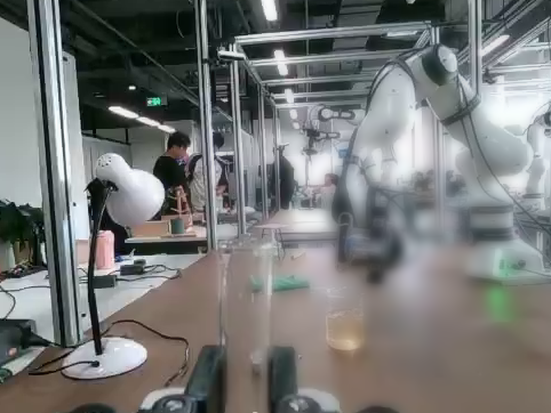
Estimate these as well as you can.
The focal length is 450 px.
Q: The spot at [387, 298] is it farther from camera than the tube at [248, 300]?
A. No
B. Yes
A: B.
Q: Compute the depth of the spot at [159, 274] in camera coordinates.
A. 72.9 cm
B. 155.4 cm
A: B.
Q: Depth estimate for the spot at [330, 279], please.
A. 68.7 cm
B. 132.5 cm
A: B.
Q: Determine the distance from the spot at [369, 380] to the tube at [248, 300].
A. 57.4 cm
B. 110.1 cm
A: A.
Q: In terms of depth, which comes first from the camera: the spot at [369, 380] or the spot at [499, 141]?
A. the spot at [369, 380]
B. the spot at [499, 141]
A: A.
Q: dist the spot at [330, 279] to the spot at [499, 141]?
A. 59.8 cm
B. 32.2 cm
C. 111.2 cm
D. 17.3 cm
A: A.
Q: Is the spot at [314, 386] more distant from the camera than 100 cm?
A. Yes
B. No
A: B.
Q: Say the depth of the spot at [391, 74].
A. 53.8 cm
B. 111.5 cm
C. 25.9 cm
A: B.
